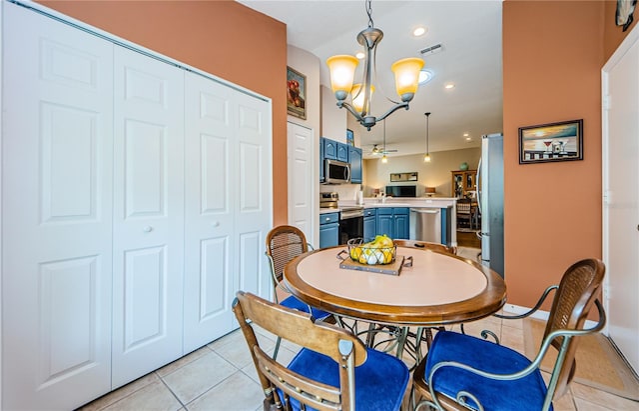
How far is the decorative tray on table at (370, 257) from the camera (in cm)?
127.7
